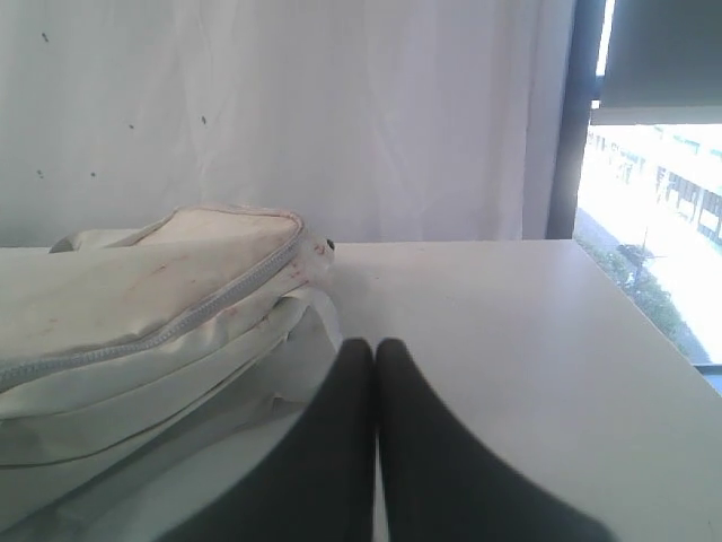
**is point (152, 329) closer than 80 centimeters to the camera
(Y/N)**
Y.

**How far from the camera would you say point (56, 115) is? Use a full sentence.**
The depth at point (56, 115) is 78.1 centimeters.

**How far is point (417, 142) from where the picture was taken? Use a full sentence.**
From the lens, point (417, 142) is about 80.8 centimeters away.

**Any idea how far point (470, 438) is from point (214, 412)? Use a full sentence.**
The 3D distance between point (470, 438) and point (214, 412) comes to 38.2 centimeters.

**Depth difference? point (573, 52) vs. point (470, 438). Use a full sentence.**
The depth of point (573, 52) exceeds that of point (470, 438) by 70.1 centimeters.

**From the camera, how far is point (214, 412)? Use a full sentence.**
Seen from the camera, point (214, 412) lies at a depth of 42.5 centimeters.

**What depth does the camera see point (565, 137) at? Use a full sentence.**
The camera sees point (565, 137) at a depth of 83.1 centimeters.

